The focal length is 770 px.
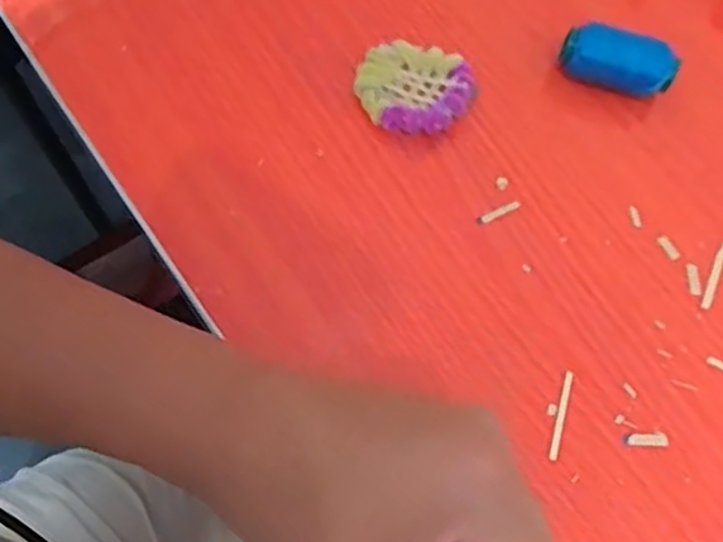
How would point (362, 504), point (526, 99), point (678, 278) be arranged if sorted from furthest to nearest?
point (526, 99), point (678, 278), point (362, 504)

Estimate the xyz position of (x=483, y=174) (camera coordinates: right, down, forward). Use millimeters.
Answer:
(59, -47, 388)

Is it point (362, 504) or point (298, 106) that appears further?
point (298, 106)

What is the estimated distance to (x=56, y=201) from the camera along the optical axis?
135.3 cm

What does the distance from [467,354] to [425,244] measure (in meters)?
0.06

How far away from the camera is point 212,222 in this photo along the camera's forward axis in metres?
0.37

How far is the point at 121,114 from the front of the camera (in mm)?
388

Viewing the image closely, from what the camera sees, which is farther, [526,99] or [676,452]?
[526,99]

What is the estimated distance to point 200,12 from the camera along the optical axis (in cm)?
42.0

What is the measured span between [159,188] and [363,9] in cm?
15.5

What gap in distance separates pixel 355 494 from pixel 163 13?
31.0 cm

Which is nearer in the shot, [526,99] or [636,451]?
[636,451]

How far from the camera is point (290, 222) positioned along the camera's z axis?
37.1 cm

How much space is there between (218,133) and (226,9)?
0.08 meters

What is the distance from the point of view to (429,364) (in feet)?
1.12

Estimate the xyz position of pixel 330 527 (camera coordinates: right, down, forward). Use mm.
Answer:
(-9, 72, 215)

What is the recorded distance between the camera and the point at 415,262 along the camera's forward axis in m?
0.36

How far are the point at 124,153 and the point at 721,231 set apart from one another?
29.2cm

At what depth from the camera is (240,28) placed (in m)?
0.42

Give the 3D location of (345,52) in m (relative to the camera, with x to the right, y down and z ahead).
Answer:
(-0.009, -0.117, 0.414)

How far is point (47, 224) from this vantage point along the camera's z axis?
1365mm

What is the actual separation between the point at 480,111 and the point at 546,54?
0.06m

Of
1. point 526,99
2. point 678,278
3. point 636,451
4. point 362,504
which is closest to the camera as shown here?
point 362,504
